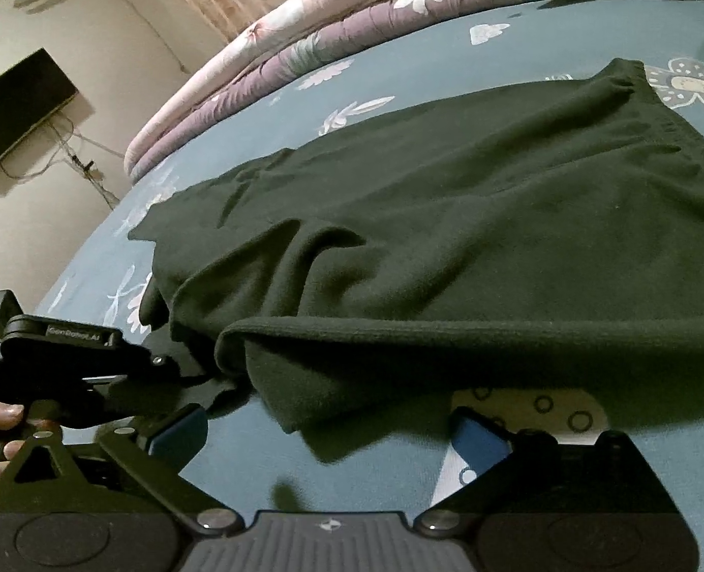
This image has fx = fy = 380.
Input: is the spot at (536,115) further away than 0.4 meters from cam
Write 1 for yes and 0 for no.
Output: 0
Input: How much extra depth does the spot at (210,34) have over the spot at (567,59)? Roughly is fine.
Output: ~1.90 meters.
Input: What distance separates the spot at (374,408) from the camera? Roughly is fine.
Output: ~0.16 meters.
Input: Looking from the camera, how much further away is the spot at (164,180) than the spot at (257,291)? Roughly is fine.
Output: ~0.69 meters.
Input: What depth would a depth sensor at the camera report for the spot at (590,559)? Roughly is fine.
Output: ~0.04 meters.
